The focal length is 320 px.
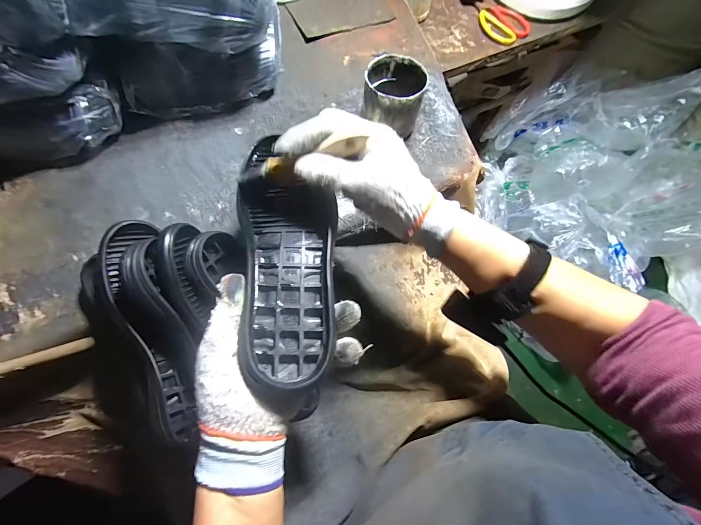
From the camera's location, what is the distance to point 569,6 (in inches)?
27.33

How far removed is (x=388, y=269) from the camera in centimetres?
53.0

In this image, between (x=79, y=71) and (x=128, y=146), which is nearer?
(x=79, y=71)

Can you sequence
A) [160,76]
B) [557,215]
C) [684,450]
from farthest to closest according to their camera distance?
[557,215], [160,76], [684,450]

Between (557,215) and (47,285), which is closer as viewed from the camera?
(47,285)

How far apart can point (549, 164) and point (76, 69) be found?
1033mm

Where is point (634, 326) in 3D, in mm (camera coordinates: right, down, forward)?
(228, 51, 259)

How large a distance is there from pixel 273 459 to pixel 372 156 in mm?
271

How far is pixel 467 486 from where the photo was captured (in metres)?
0.240

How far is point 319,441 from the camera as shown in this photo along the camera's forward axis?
0.434 metres

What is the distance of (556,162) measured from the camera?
897 millimetres

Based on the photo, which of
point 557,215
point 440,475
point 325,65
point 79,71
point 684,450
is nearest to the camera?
point 684,450

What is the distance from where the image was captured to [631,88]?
3.226 ft

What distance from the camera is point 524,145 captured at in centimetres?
98.9

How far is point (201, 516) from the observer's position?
243 millimetres

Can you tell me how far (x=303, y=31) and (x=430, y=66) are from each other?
24.0cm

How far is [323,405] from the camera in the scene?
463mm

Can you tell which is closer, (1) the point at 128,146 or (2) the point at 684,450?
(2) the point at 684,450

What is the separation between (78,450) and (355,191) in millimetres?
642

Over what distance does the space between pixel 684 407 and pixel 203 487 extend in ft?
1.112

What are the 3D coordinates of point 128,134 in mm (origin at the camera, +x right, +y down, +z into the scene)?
(-351, -202, 510)

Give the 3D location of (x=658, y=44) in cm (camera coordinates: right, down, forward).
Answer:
(89.2, -63.2, 93.5)

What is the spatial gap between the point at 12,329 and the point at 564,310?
0.623m
